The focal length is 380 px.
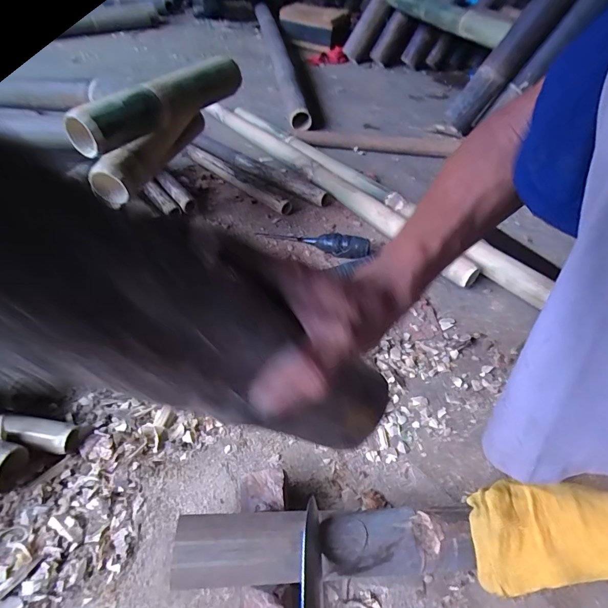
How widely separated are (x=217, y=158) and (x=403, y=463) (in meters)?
0.680

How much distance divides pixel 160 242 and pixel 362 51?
1.332 m

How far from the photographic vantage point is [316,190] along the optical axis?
71.8 cm

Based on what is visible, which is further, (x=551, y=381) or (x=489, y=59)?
(x=489, y=59)

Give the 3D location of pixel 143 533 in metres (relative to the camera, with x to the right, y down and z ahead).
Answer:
(-0.153, 0.219, 0.367)

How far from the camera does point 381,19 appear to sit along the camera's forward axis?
119.0cm

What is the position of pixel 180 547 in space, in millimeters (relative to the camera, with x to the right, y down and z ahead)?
(-95, 189, 298)

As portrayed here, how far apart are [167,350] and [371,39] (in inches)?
53.92

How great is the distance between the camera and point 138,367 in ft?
0.447

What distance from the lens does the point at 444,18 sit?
971 mm

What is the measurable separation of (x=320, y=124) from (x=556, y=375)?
2.912 ft

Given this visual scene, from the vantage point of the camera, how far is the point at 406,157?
0.909m

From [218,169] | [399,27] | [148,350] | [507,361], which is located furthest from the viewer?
[399,27]

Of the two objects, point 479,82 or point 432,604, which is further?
point 479,82

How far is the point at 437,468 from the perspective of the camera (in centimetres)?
43.4

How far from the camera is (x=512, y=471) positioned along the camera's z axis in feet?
0.849

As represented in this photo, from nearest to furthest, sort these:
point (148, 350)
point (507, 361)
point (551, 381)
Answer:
point (148, 350) < point (551, 381) < point (507, 361)

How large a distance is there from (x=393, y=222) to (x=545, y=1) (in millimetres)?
607

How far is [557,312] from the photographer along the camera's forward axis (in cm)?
18.3

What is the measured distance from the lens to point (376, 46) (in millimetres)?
1157

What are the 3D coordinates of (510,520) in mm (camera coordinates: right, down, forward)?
(176, 184, 327)

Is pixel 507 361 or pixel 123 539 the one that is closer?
pixel 123 539

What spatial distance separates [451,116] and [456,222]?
0.825 metres
